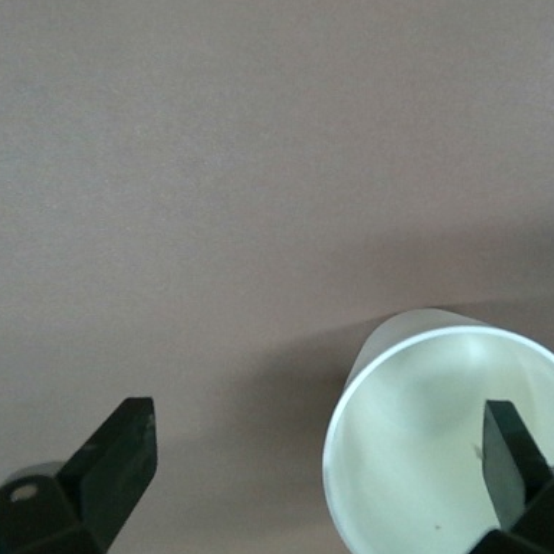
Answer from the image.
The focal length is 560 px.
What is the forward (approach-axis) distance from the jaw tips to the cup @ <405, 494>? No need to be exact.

0.03 metres

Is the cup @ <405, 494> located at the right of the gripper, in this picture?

Yes

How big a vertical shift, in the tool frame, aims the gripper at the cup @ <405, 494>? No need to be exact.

0.04 metres down

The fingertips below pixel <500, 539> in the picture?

No

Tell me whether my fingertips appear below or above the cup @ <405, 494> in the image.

Above

